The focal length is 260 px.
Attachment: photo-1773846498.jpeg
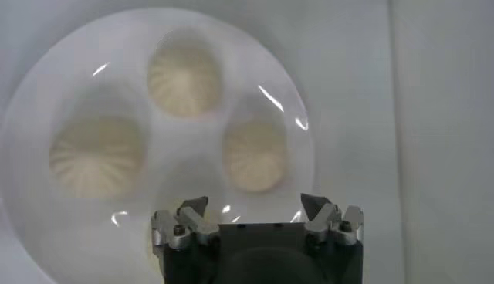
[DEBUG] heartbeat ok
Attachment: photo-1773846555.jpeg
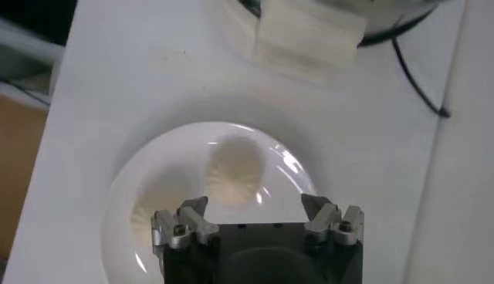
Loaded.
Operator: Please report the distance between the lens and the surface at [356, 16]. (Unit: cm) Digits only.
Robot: 19.6
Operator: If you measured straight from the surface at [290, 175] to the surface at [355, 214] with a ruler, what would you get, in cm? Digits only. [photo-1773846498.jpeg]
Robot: 15.4
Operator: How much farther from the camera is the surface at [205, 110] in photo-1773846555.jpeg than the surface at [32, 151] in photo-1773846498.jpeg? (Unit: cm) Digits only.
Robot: 14.8
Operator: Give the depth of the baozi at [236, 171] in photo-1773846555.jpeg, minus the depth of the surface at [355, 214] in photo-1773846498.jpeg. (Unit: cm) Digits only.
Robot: 20.4
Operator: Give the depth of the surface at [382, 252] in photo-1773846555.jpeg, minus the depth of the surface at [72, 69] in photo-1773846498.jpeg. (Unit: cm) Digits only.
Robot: 16.8
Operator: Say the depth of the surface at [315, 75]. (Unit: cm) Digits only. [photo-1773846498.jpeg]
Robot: 35.6
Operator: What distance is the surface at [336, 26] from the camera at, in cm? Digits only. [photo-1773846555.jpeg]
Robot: 19.9
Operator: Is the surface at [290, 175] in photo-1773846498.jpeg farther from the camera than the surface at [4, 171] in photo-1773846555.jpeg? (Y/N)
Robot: N
